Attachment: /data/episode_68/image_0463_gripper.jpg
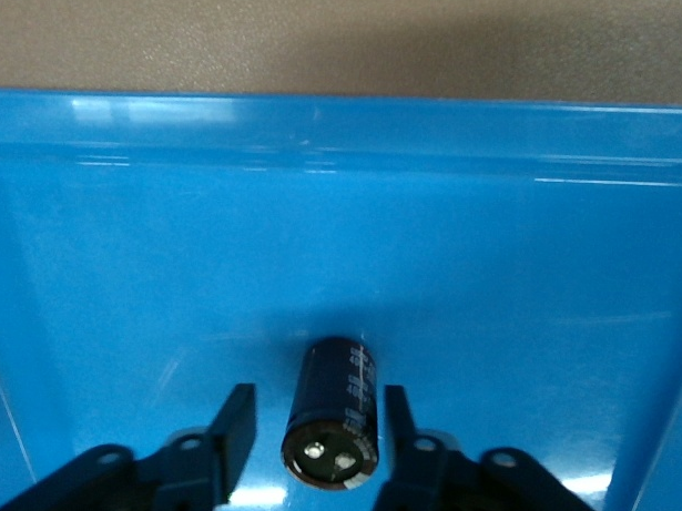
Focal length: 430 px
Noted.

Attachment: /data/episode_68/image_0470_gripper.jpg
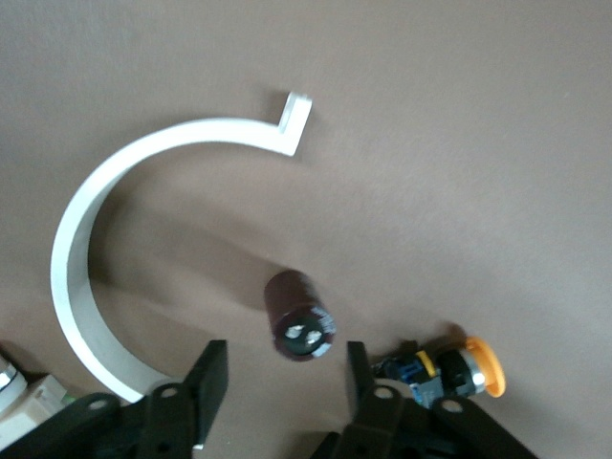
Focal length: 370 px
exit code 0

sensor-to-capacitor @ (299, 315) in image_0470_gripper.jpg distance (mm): 166
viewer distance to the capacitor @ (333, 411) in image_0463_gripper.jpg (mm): 129
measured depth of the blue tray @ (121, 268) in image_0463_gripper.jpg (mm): 162
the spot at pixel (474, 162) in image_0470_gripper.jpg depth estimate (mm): 214
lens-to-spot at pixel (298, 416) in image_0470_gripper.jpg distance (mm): 242
